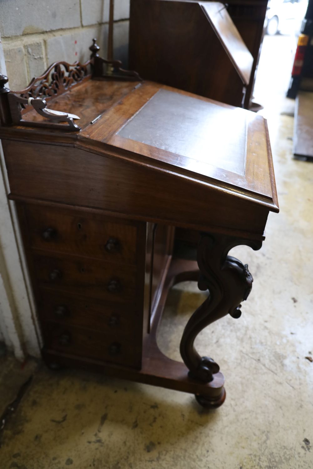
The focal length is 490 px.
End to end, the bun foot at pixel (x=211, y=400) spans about 8 centimetres.
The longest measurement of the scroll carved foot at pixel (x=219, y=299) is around 40 centimetres.
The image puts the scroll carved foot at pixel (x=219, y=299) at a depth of 123 centimetres.
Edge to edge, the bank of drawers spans 32 centimetres.
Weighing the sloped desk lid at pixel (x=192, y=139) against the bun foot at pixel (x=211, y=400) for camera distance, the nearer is the sloped desk lid.
